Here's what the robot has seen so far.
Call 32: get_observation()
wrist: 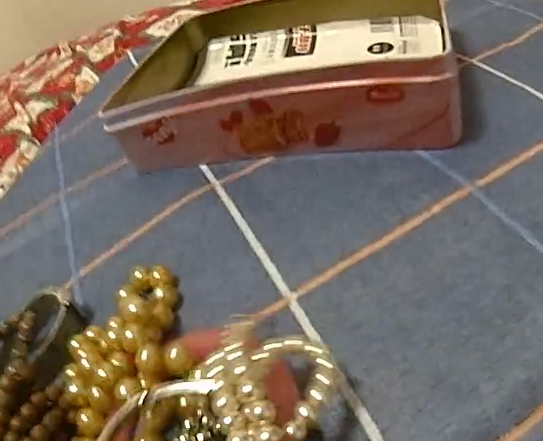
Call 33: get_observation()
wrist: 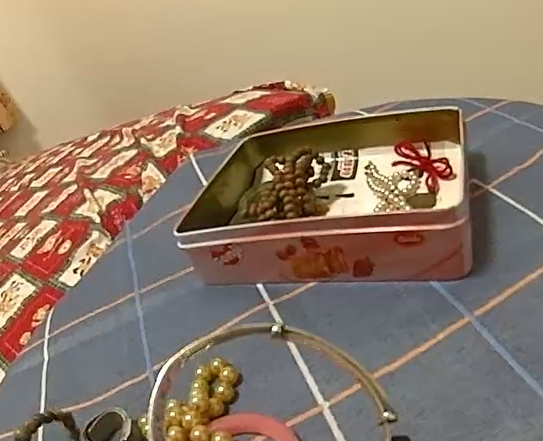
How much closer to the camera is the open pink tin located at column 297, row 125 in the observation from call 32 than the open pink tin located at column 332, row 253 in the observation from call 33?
4.7 cm.
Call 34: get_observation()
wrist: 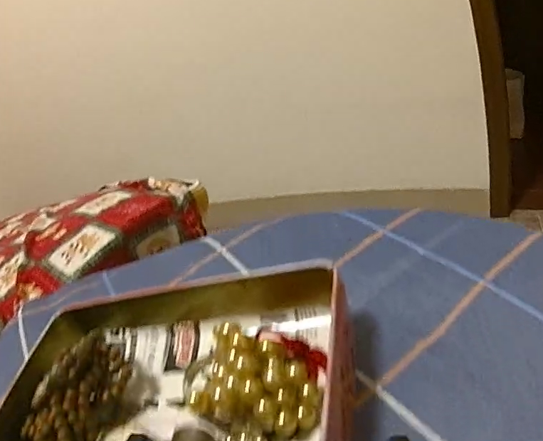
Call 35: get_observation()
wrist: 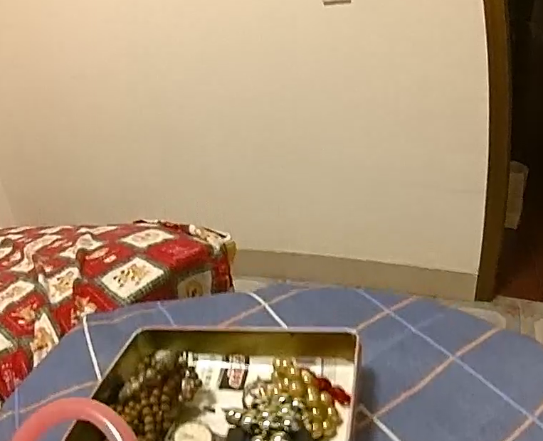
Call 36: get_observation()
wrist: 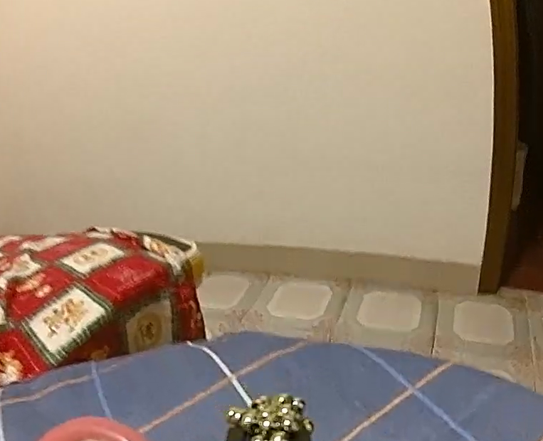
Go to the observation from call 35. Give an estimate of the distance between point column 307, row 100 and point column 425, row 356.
117.6 cm.
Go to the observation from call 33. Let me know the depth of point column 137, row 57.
193.4 cm.
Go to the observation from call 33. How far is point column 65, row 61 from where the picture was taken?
217.0 cm.
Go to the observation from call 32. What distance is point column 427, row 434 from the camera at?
11.1 cm.
